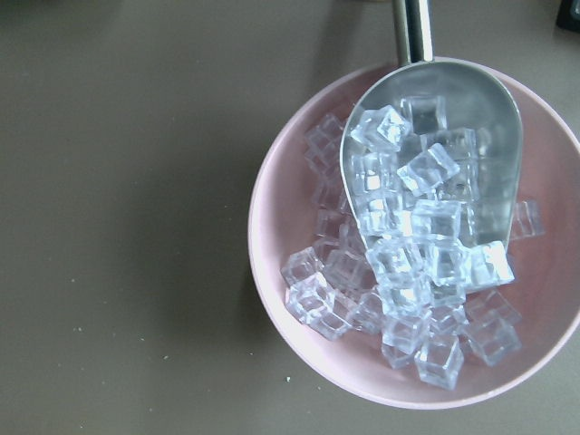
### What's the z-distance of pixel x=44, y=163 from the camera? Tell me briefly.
Close to 341mm.

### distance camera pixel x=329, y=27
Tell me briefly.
Maybe 340mm.

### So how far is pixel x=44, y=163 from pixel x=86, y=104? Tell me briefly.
~59mm

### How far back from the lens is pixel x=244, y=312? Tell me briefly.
The depth is 334mm.

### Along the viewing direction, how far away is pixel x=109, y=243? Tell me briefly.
Approximately 338mm.

